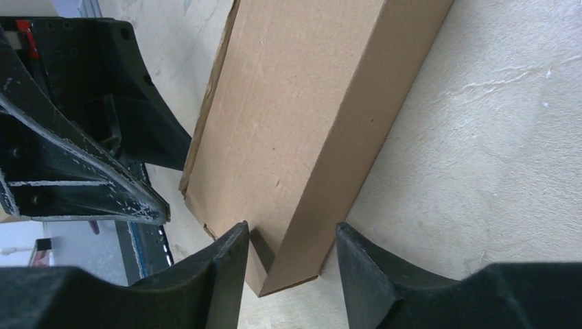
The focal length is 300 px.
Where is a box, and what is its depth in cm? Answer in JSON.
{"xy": [324, 57], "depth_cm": 12.7}
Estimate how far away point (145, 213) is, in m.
0.17
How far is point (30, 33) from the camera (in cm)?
16.1
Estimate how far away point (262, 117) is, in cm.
15.1
